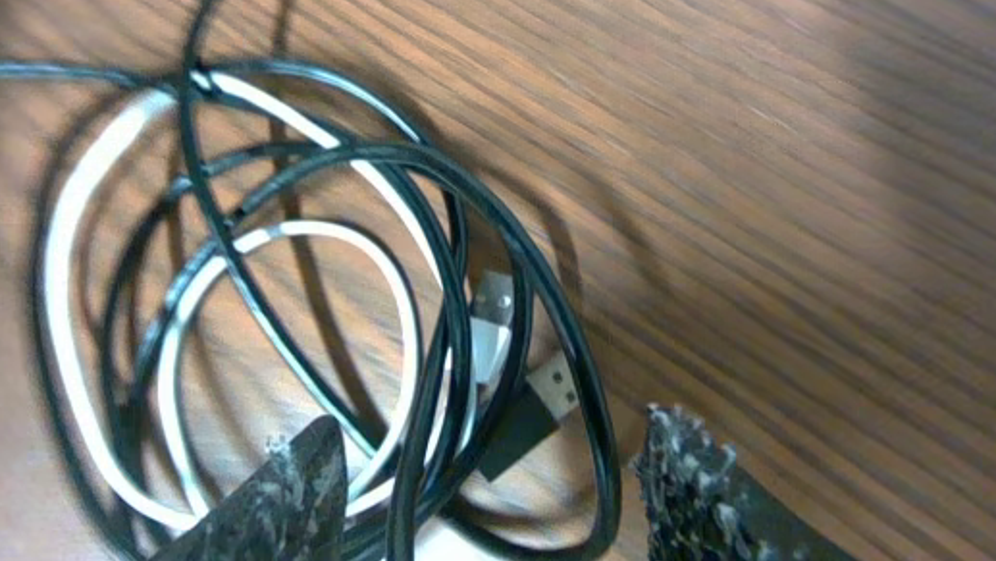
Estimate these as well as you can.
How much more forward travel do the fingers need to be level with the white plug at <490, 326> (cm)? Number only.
6.4

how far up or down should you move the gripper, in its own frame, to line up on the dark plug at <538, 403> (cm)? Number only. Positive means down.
2.4

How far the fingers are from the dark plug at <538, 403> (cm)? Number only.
5.8

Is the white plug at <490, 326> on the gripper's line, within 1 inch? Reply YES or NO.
YES

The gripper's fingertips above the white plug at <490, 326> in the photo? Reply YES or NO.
NO

